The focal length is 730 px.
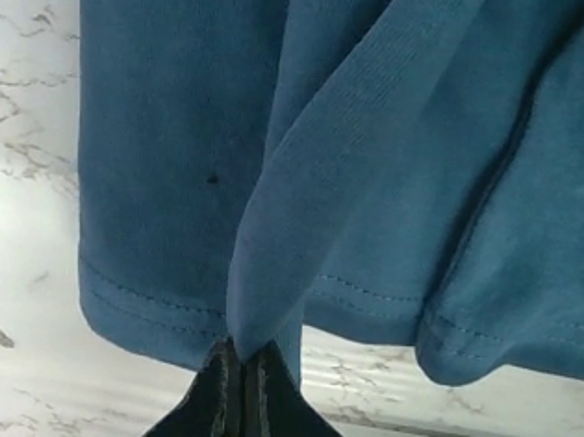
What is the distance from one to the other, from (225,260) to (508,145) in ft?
0.24

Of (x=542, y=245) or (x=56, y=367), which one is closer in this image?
(x=542, y=245)

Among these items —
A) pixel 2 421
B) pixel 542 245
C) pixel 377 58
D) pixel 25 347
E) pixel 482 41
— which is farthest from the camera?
pixel 2 421

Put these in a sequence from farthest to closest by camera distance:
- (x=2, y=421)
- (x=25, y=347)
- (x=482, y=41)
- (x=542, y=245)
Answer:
(x=2, y=421) → (x=25, y=347) → (x=542, y=245) → (x=482, y=41)

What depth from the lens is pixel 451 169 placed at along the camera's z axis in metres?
0.17

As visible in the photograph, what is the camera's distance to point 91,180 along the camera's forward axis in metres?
0.18

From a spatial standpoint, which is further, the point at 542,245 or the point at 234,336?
the point at 542,245

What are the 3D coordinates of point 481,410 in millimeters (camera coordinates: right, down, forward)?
(61, 62, 234)

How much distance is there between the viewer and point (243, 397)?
0.11 metres

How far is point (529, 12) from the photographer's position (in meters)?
0.15

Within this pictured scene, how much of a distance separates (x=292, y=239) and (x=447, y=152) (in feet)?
0.17

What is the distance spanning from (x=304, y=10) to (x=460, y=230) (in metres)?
0.07

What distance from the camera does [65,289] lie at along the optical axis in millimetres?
211

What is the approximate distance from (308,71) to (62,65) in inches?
2.42

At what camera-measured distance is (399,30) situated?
13.2 centimetres

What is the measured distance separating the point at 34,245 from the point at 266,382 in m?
0.11

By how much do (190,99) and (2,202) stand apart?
0.217ft

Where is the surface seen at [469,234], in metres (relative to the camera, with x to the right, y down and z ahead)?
(0.043, 0.004, 0.180)

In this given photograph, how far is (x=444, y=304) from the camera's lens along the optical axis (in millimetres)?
192

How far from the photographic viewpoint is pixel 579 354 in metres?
0.21

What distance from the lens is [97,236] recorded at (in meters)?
0.19

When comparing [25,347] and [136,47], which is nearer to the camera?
[136,47]

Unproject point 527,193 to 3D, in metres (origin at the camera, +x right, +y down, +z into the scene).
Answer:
(0.054, -0.006, 0.172)
